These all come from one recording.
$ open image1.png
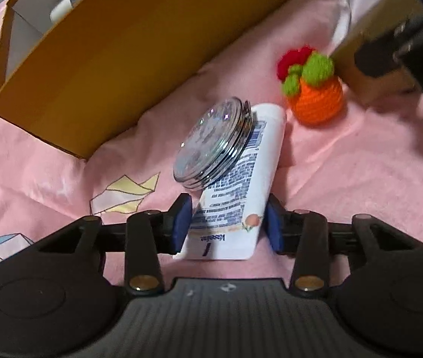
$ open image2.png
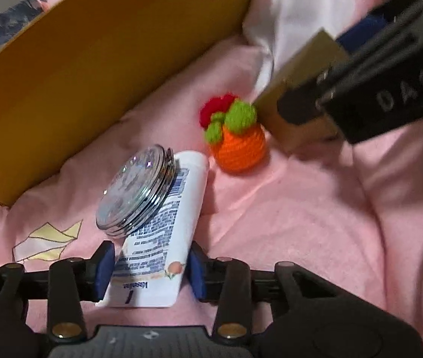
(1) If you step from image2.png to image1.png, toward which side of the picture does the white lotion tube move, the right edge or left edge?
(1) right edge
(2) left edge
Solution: 1
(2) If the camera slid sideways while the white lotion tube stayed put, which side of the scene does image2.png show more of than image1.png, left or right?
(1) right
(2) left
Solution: 1
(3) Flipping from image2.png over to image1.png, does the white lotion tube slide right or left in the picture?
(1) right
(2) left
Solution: 1
